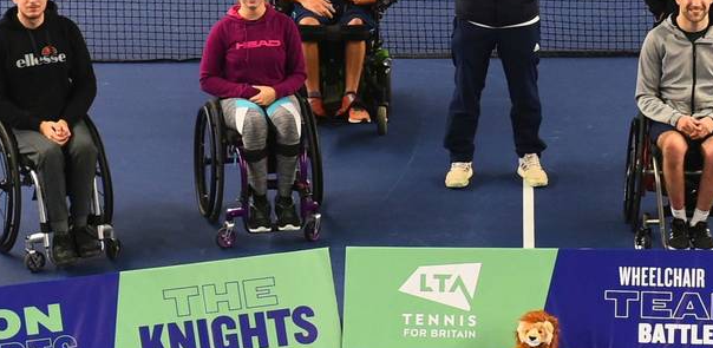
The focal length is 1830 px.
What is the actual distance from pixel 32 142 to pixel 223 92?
99 centimetres

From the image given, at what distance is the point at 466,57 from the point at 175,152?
6.23 feet

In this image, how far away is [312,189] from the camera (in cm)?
974

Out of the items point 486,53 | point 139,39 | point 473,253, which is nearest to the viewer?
point 473,253

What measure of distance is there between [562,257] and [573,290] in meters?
0.18

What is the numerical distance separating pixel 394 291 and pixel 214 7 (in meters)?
4.70

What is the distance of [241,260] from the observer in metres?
8.40

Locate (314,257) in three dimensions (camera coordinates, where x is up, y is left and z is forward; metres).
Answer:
(-0.38, 0.19, 8.42)

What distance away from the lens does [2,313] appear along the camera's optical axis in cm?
823

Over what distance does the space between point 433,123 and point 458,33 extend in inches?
46.8

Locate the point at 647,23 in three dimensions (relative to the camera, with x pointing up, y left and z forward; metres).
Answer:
(1.03, -1.98, 12.36)

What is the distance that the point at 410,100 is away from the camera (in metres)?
11.4

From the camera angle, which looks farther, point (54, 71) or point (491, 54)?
point (491, 54)

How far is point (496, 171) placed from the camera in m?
10.4

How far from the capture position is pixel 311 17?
10.8m

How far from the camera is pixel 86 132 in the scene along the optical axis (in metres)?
9.38

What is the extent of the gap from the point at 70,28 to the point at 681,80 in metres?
3.10

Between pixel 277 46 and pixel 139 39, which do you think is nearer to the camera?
pixel 277 46

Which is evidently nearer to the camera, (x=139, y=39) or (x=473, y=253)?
(x=473, y=253)

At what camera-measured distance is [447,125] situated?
10271mm

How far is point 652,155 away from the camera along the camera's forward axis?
9.18m

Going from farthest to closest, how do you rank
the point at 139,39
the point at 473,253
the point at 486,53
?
the point at 139,39
the point at 486,53
the point at 473,253

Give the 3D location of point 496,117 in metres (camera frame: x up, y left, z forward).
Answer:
(0.35, -0.86, 11.19)
